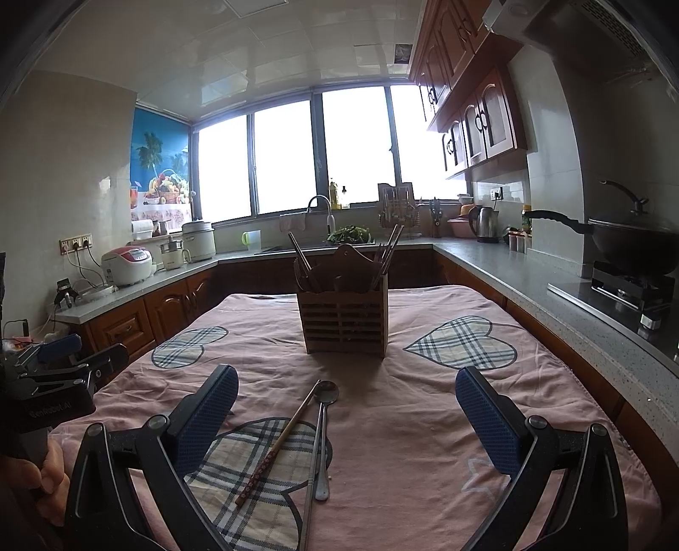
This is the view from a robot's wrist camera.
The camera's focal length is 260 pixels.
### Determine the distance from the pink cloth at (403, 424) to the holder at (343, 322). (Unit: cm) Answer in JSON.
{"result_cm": 20.6}

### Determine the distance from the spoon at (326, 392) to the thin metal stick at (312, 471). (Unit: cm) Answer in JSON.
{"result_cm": 12.7}

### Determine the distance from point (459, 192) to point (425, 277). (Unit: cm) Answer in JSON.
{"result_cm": 106.7}

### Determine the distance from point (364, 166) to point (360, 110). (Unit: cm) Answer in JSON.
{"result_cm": 56.9}

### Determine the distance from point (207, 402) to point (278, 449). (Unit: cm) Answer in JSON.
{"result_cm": 21.1}

